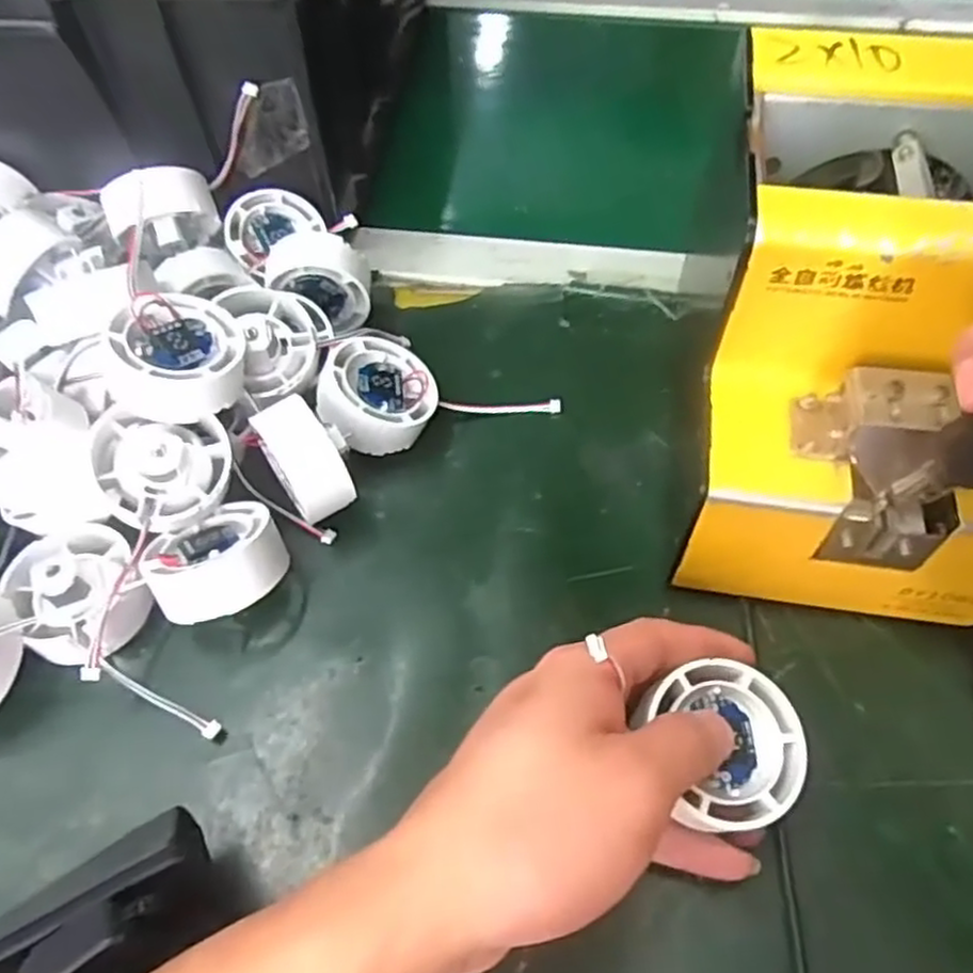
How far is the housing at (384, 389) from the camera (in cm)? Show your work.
Endpoints: (315, 396), (439, 396)
Physical span ~ 6.0 cm
Span in the image = 439 - 315 = 124 px
Focal length ~ 760 px
Depth = focal length * physical span / span in the image = 760 * 6.0 / 124 = 36.8 cm
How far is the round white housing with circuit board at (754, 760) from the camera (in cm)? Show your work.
Endpoints: (632, 727), (803, 727)
Physical span ~ 5.7 cm
Span in the image = 803 - 632 = 171 px
Depth = focal length * physical span / span in the image = 760 * 5.7 / 171 = 25.3 cm
